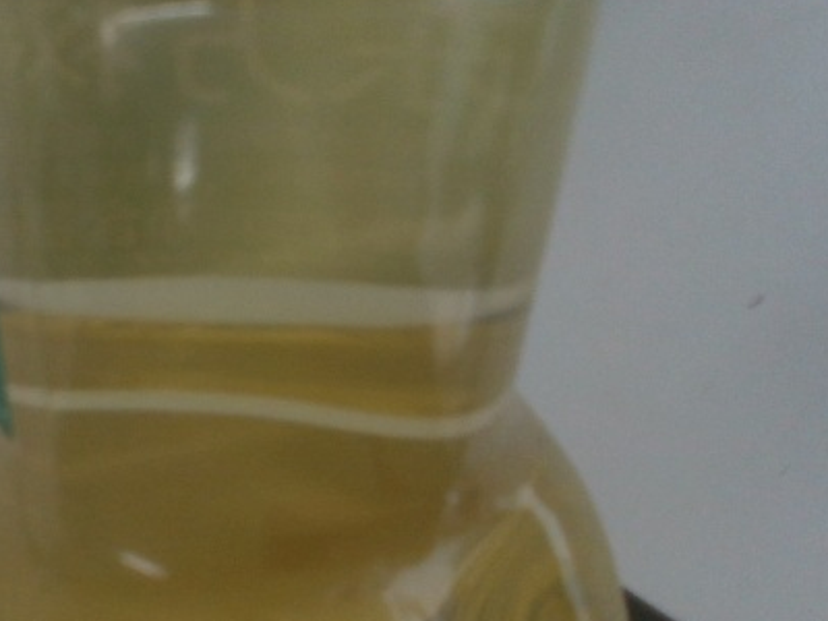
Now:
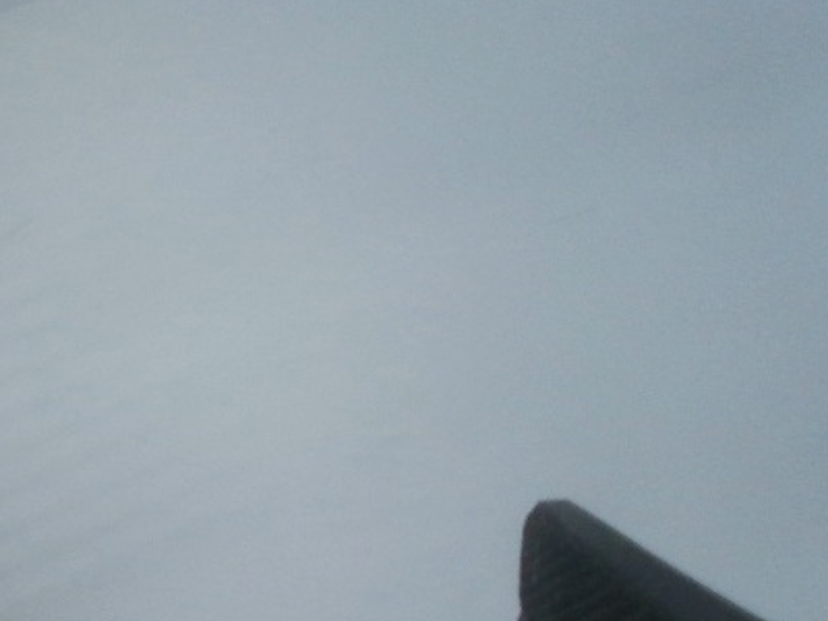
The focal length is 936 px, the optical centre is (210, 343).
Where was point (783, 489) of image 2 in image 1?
[624, 435]
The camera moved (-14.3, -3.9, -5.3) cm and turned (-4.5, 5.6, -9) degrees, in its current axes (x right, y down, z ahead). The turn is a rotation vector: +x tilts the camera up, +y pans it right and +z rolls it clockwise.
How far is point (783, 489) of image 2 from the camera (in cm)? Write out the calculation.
Same point in image 1: (624, 435)
Lens distortion: small
Without the rotation = (624, 435) rotated by (4.5, -5.6, 9) degrees = (504, 413)
Parallax in x = 504 - 783 = -279 px
Pixels from centre = 504 - 210 = 294 px
Depth = (focal length · move right - pixels from centre · move ahead) / parallax = (936 · (-14.3) - 294 · (-5.3)) / (-279) = (-13384.8 - (-1558.2)) / (-279) = -11826.6 / (-279) = 42.4 cm
